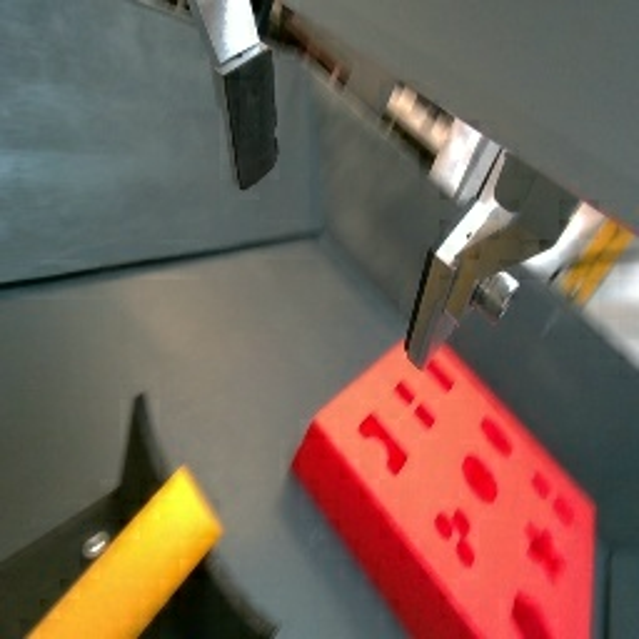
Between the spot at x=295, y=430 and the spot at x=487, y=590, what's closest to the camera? spot at x=487, y=590
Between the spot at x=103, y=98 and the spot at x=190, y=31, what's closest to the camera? spot at x=103, y=98
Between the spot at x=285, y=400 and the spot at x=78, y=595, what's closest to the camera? spot at x=78, y=595
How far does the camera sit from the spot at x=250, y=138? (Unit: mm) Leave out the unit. 153
